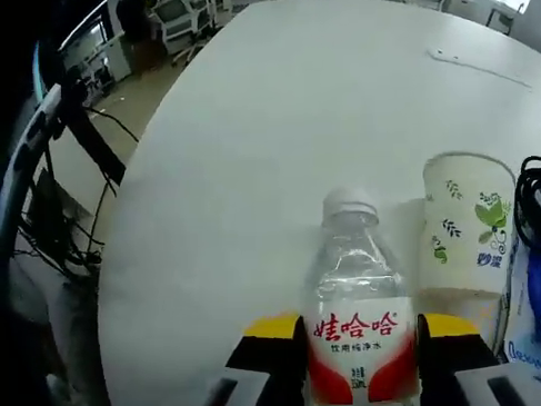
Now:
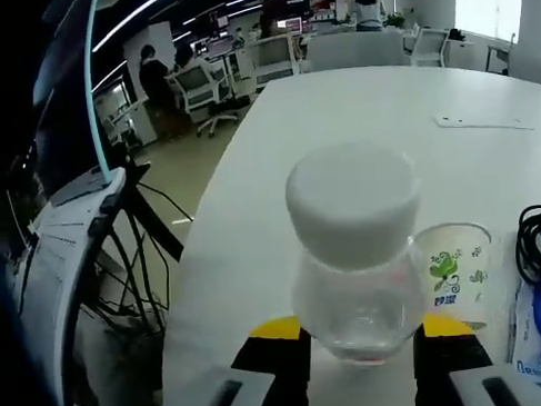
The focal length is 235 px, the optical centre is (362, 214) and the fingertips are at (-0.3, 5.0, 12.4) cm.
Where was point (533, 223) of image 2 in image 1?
[534, 176]
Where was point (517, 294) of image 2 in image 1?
[512, 256]
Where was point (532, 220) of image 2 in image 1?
[533, 173]
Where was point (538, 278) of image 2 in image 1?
[535, 241]
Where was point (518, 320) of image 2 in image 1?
[512, 290]
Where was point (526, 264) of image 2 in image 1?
[524, 220]
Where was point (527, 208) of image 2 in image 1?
[529, 157]
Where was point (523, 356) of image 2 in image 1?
[515, 335]
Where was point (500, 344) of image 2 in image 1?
[492, 316]
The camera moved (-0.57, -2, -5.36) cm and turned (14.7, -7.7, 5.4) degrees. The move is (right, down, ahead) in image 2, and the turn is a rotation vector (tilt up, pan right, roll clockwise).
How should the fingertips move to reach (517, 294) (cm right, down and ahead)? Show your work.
In image 1: (512, 256)
Lens distortion: too large to triangulate
Depth by eye ≈ 18.6 cm
Right of the camera ≈ 15.3 cm
Down from the camera ≈ 7.9 cm
Offset = (right, down, depth) - fingertips = (15.3, 7.9, 18.6) - (-0.3, 5.0, 12.4) = (15.6, 2.9, 6.2) cm
Between the fingers? no
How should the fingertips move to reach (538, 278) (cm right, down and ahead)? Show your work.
In image 1: (535, 241)
Lens distortion: too large to triangulate
Depth by eye ≈ 18.8 cm
Right of the camera ≈ 18.4 cm
Down from the camera ≈ 6.7 cm
Offset = (right, down, depth) - fingertips = (18.4, 6.7, 18.8) - (-0.3, 5.0, 12.4) = (18.7, 1.7, 6.4) cm
Between the fingers? no
